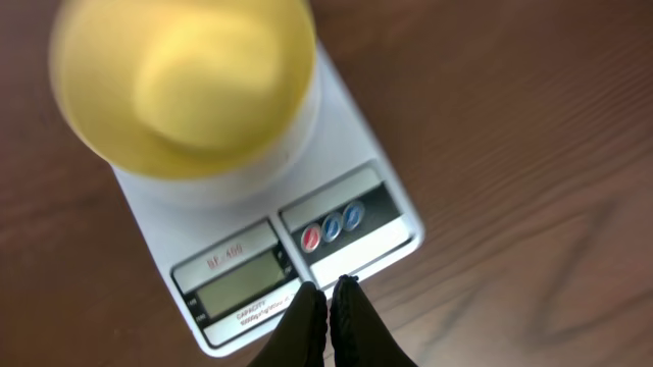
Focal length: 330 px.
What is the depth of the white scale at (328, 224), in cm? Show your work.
True size ~ 15.3 cm
Edges: (158, 268), (377, 144)
Size in the image = sqrt((377 - 158)**2 + (268 - 144)**2) = 252 px
Distance = focal length * true size / size in the image = 330 * 15.3 / 252 = 20.0 cm
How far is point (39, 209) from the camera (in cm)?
22.5
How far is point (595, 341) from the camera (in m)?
0.210
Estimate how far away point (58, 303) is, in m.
0.216
